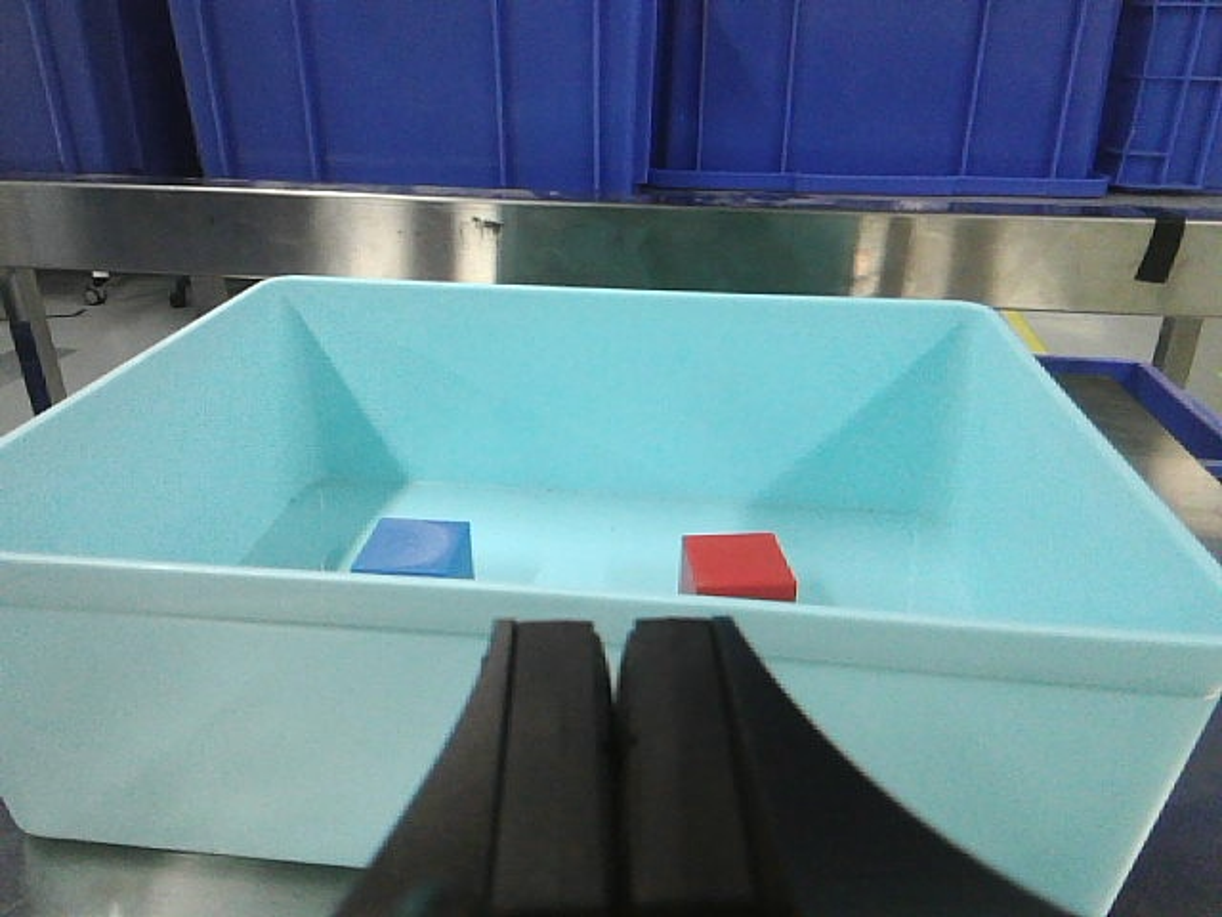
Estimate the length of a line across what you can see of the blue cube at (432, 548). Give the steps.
Physical span ~ 3.7 cm
Opposite edges: (364, 545), (471, 551)
Apparent span = sqrt((471 - 364)**2 + (551 - 545)**2) = 107 px
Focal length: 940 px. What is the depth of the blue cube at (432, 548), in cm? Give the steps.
Depth = focal length * physical span / apparent span = 940 * 3.7 / 107 = 32.5 cm
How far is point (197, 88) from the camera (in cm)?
65.7
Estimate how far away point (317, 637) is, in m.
0.22
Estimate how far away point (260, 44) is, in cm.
64.4
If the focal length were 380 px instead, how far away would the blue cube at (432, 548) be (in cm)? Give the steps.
Depth = focal length * physical span / apparent span = 380 * 3.7 / 107 = 13.1 cm
